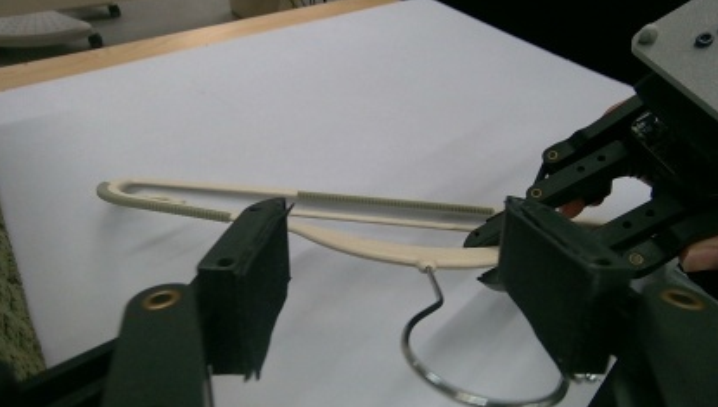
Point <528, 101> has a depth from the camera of 429 mm.
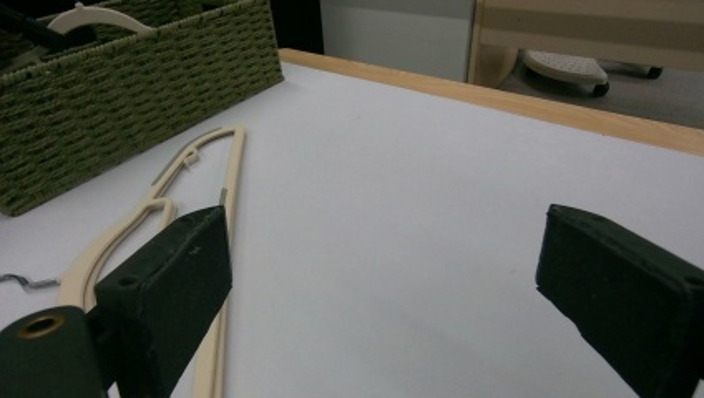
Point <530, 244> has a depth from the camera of 271 mm.
